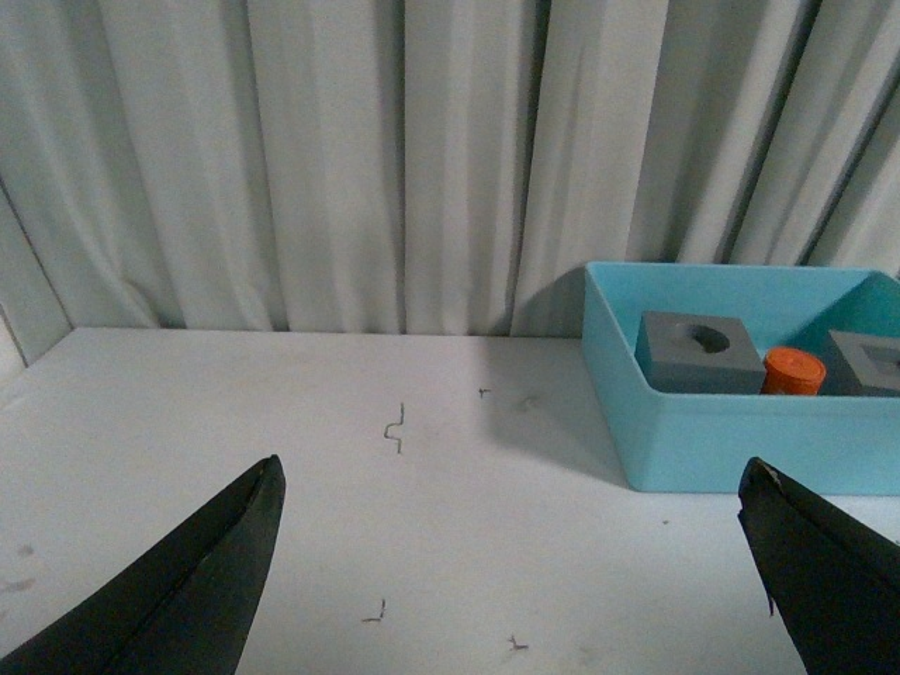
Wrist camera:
Figure out whether the gray cube near (x=689, y=352) lies left or right of the hand. Right
Relative to my fingertips, how far to the side is the box near (x=679, y=442), in centimeters? Right: 16.1 centimeters
Determine the axial distance between the fingertips and the box near (x=679, y=442). Give it in centimeters. Around 24.5 centimeters
How far would my fingertips travel in a straight line to get to the orange cylinder, in centimeters? Around 44.4 centimeters
